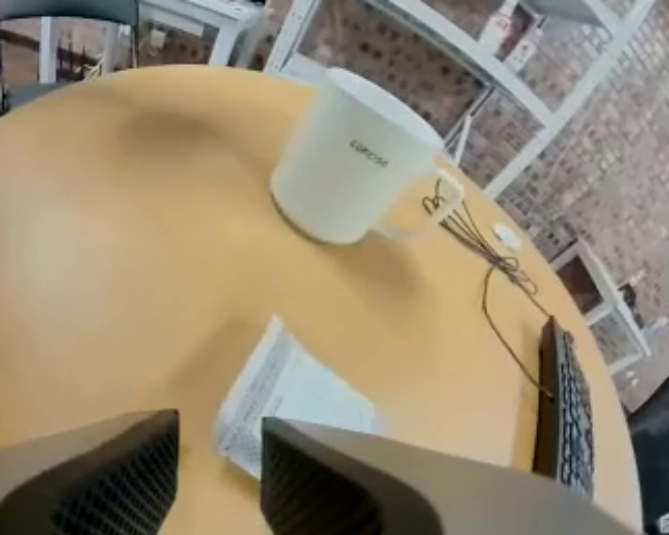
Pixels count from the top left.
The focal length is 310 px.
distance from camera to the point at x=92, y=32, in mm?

About 1214mm.

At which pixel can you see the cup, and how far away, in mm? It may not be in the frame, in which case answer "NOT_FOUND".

x=355, y=158, 169mm

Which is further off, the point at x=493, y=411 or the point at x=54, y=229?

The point at x=493, y=411 is further away.

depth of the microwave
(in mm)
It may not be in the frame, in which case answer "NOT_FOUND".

NOT_FOUND

